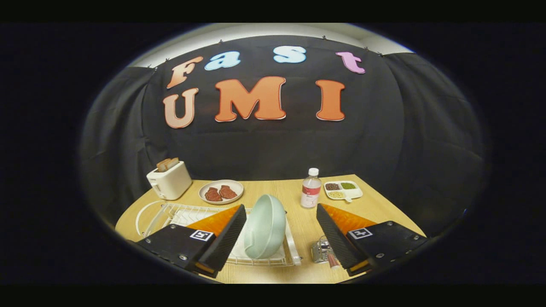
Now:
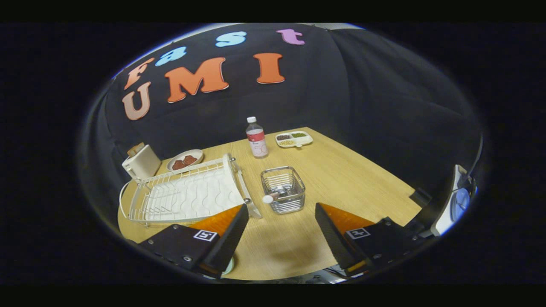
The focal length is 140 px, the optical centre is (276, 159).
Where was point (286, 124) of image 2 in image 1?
[337, 171]
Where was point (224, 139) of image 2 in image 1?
[269, 177]
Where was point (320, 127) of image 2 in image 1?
[370, 178]
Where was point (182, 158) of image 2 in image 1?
[218, 187]
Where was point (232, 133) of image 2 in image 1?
[280, 172]
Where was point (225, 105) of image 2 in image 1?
[278, 139]
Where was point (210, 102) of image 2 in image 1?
[261, 132]
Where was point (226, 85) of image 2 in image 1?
[283, 115]
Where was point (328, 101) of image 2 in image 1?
[381, 148]
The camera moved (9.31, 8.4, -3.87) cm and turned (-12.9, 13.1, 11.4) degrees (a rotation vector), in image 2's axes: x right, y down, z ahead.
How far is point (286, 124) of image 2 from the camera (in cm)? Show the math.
In image 1: (337, 171)
Lens distortion: too large to triangulate
Estimated depth ≈ 81.0 cm
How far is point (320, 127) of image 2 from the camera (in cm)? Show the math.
In image 1: (370, 178)
Lens distortion: too large to triangulate
Estimated depth ≈ 87.9 cm
